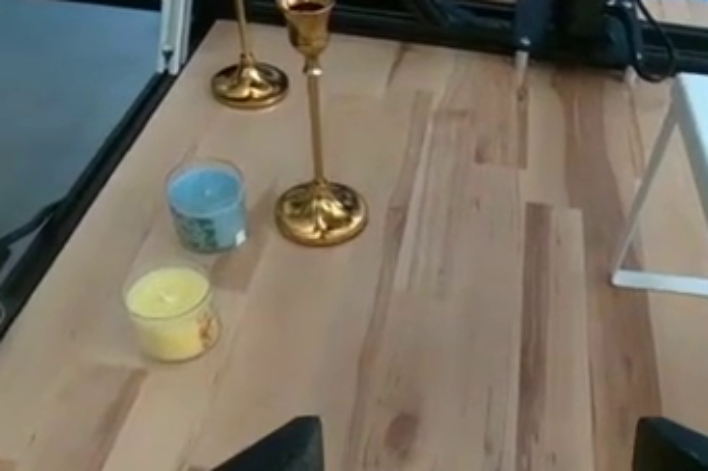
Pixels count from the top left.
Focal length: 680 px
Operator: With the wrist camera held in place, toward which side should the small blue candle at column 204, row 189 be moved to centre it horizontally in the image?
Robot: right
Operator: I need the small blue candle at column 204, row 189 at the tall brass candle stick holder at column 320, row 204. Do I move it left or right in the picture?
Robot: right
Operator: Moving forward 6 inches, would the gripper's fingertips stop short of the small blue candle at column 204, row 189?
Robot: yes
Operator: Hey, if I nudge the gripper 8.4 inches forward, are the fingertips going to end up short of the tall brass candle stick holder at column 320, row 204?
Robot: yes
